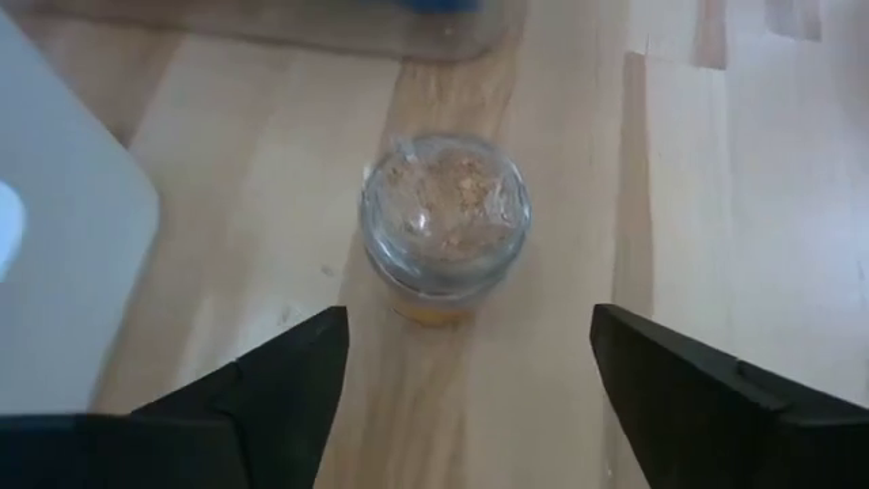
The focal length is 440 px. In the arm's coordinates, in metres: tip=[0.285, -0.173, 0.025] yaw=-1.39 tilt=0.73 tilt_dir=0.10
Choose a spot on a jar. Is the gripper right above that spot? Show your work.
Jar: at (444, 215)
Going straight down, the gripper lands at: (461, 348)
Error right in the image ≈ -0.010 m
Error up in the image ≈ 0.020 m
Image right, in the arm's axes = (cos(yaw), sin(yaw)) = (cos(-1.39), sin(-1.39)) = (0.180, -0.984)
Image up, in the arm's axes = (-sin(yaw), cos(yaw)) = (0.984, 0.180)
Move = error right · image right + error up · image up = -0.010 · (0.180, -0.984) + 0.020 · (0.984, 0.180) = (0.018, 0.013) m
New position = tip + move = (0.285, -0.173) + (0.018, 0.013) = (0.303, -0.160) m
Distance to move = √(0.018² + 0.013²) = 0.022 m
Lined up (within 0.02 m)? 0.022 ≥ 0.02, so no
